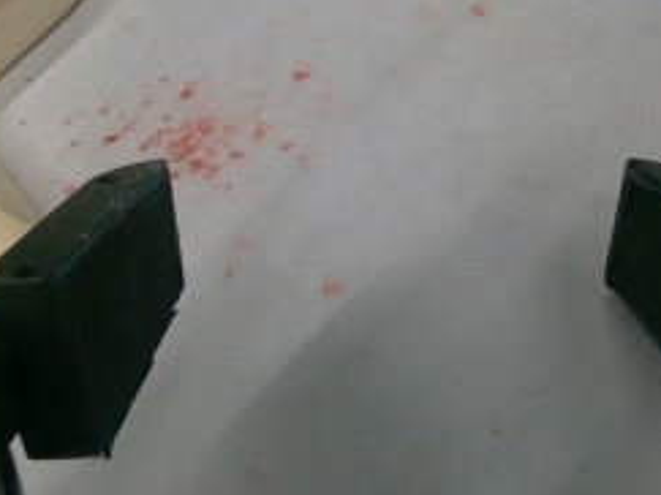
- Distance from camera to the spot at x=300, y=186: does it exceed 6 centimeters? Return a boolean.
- true
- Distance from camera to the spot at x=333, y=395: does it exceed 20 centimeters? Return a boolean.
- false
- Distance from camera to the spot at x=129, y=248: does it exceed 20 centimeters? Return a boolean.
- false
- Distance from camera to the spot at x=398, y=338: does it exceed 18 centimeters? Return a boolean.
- false
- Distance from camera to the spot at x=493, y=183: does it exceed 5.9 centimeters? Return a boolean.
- true
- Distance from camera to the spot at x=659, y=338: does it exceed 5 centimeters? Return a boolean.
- true
